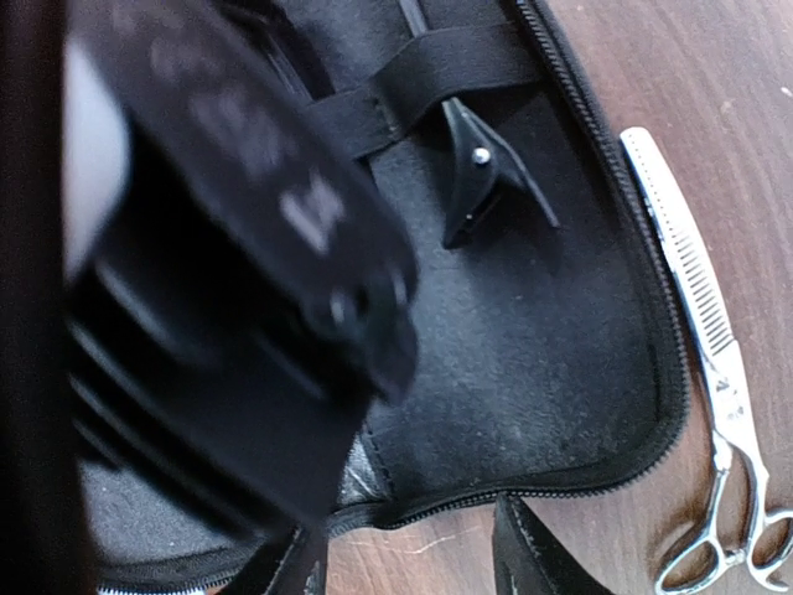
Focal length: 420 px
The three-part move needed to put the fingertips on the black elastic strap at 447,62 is 0.3 inches right, 4.0 inches up and 1.5 inches forward.
